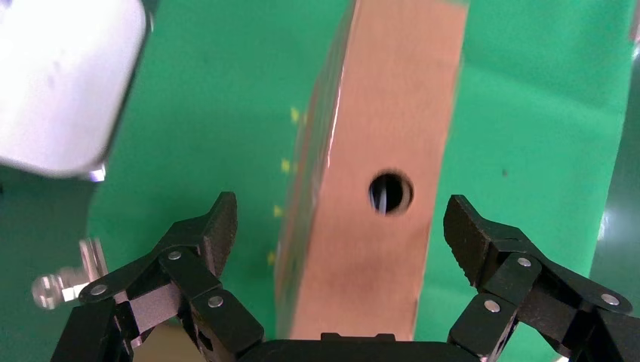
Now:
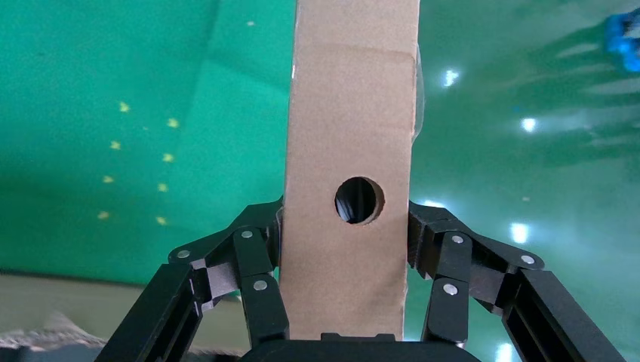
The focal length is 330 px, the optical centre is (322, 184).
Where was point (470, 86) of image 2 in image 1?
out of view
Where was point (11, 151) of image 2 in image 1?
[171, 177]
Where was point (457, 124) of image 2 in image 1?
out of view
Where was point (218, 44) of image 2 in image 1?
hidden
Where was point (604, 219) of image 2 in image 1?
out of view
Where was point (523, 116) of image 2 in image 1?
out of view
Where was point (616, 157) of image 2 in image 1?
out of view
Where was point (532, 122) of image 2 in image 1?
out of view
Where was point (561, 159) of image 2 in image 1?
out of view
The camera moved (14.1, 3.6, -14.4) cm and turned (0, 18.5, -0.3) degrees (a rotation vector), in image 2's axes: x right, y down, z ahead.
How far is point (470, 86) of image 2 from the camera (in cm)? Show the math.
In image 1: out of view, so can't triangulate
Depth ≈ 74.8 cm
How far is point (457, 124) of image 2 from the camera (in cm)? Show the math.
In image 1: out of view, so can't triangulate
Depth ≈ 73.0 cm
